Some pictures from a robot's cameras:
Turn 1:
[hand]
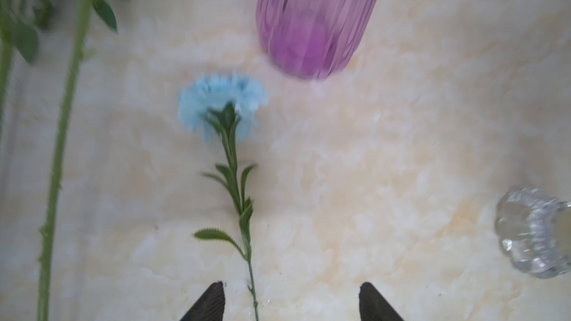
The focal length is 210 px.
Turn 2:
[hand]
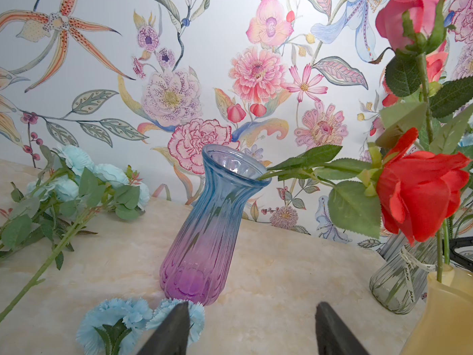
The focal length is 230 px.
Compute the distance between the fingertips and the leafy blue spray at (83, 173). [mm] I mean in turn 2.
Approximately 407 millimetres.
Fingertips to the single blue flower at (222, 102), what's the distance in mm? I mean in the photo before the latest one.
Approximately 131 millimetres.
